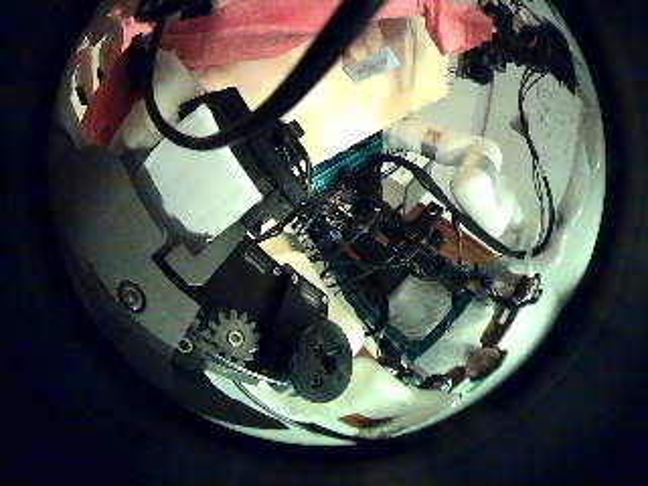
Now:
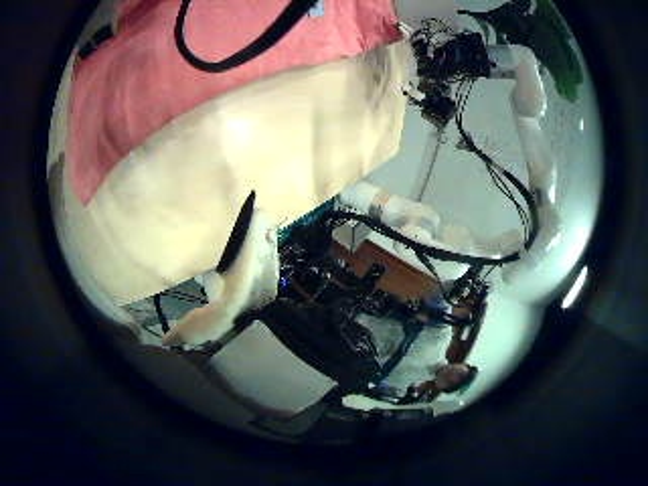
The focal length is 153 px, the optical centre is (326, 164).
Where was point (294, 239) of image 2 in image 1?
[341, 184]
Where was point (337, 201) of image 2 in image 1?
[385, 143]
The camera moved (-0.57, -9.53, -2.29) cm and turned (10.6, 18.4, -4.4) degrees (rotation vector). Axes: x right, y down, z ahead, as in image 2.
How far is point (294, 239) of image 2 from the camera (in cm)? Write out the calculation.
Match in image 1: (341, 184)
Lens distortion: too large to triangulate
Estimated depth ≈ 42.5 cm
